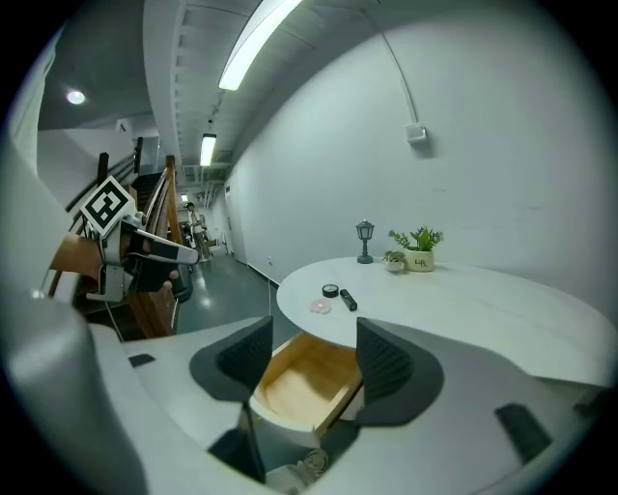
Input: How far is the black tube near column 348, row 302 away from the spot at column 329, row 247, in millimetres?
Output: Roughly 745 mm
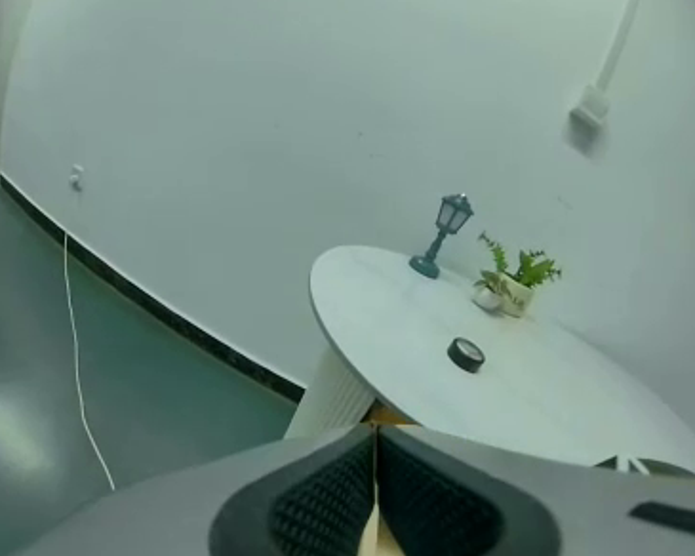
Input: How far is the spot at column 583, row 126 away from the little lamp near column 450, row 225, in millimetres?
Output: Roughly 529 mm
